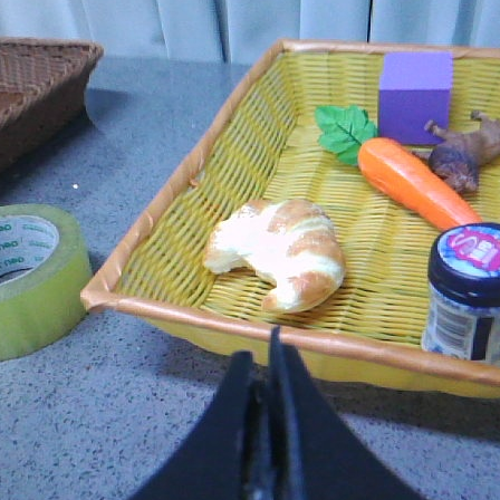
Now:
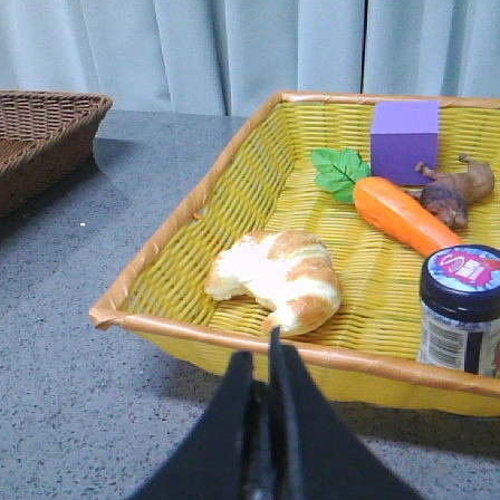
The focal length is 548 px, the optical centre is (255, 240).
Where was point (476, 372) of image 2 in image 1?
[483, 356]
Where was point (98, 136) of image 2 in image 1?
[90, 87]
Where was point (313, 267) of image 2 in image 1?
[315, 241]
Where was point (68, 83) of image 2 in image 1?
[57, 27]
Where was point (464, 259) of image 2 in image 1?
[477, 240]
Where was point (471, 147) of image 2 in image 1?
[484, 102]
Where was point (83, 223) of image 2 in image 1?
[75, 185]
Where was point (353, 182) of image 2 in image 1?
[358, 143]
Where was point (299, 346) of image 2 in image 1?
[300, 335]
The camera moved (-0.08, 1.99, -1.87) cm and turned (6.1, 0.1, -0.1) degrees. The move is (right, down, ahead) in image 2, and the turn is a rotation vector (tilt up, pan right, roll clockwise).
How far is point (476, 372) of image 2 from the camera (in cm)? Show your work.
Same point in image 1: (483, 356)
Lens distortion: small
Corrected for the turn = (483, 356) rotated by (-6.1, -0.1, 0.1) degrees = (488, 419)
Parallax in y = 419 − 372 = 47 px
Pixels from centre = 419 − 240 = 179 px
Depth = (focal length × move down − pixels from centre × move ahead) / parallax = (548 × 1.99 − 179 × (-1.87)) / 47 = (1090.52 − (-334.73)) / 47 = 1425.25 / 47 = 30.3 cm
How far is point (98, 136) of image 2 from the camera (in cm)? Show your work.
Same point in image 1: (90, 87)
Lens distortion: small
Corrected for the turn = (90, 87) rotated by (-6.1, -0.1, 0.1) degrees = (93, 148)
Parallax in y = 148 − 136 = 12 px
Pixels from centre = 148 − 240 = -92 px
Depth = (focal length × move down − pixels from centre × move ahead) / parallax = (548 × 1.99 − (-92) × (-1.87)) / 12 = (1090.52 − 172.04) / 12 = 918.48 / 12 = 76.5 cm
